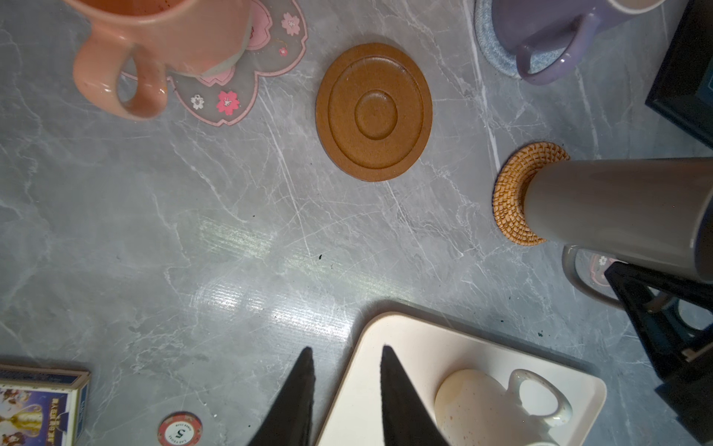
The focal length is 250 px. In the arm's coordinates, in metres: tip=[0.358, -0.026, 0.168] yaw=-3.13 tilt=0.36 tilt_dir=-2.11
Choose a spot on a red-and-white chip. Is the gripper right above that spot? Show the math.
Red-and-white chip: pixel (181, 426)
Where the gripper would land: (313, 248)
Offset right in the picture ≈ -0.134 m
Offset up in the picture ≈ -0.166 m
Picture right, in the arm's axes = (cos(yaw), sin(yaw)) = (cos(-3.13), sin(-3.13)) = (-1.000, -0.012)
Picture up, in the arm's axes = (-sin(yaw), cos(yaw)) = (0.012, -1.000)
Move = offset right × picture right + offset up × picture up = -0.134 × (-1.000, -0.012) + (-0.166) × (0.012, -1.000) = (0.132, 0.168) m
Goal = tip + move = (0.358, -0.026) + (0.132, 0.168) = (0.490, 0.142) m
Distance to move = √(0.132² + 0.168²) = 0.214 m
Lined up (within 0.02 m)? 0.214 ≥ 0.02, so no
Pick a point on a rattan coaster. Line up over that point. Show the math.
Rattan coaster: pixel (538, 154)
Where the gripper would land: (313, 248)
Offset right in the picture ≈ 0.245 m
Offset up in the picture ≈ 0.087 m
Picture right, in the arm's axes = (cos(yaw), sin(yaw)) = (cos(-3.13), sin(-3.13)) = (-1.000, -0.012)
Picture up, in the arm's axes = (-sin(yaw), cos(yaw)) = (0.012, -1.000)
Move = offset right × picture right + offset up × picture up = 0.245 × (-1.000, -0.012) + 0.087 × (0.012, -1.000) = (-0.244, -0.090) m
Goal = tip + move = (0.358, -0.026) + (-0.244, -0.090) = (0.114, -0.116) m
Distance to move = √((-0.244)² + (-0.090)²) = 0.260 m
Lined up to begin with (within 0.02 m)? 0.260 ≥ 0.02, so no
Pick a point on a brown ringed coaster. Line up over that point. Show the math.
Brown ringed coaster: pixel (374, 107)
Where the gripper would land: (313, 248)
Offset right in the picture ≈ 0.057 m
Offset up in the picture ≈ 0.122 m
Picture right, in the arm's axes = (cos(yaw), sin(yaw)) = (cos(-3.13), sin(-3.13)) = (-1.000, -0.012)
Picture up, in the arm's axes = (-sin(yaw), cos(yaw)) = (0.012, -1.000)
Move = offset right × picture right + offset up × picture up = 0.057 × (-1.000, -0.012) + 0.122 × (0.012, -1.000) = (-0.056, -0.123) m
Goal = tip + move = (0.358, -0.026) + (-0.056, -0.123) = (0.302, -0.149) m
Distance to move = √((-0.056)² + (-0.123)²) = 0.135 m
Lined up to begin with (within 0.02 m)? 0.135 ≥ 0.02, so no
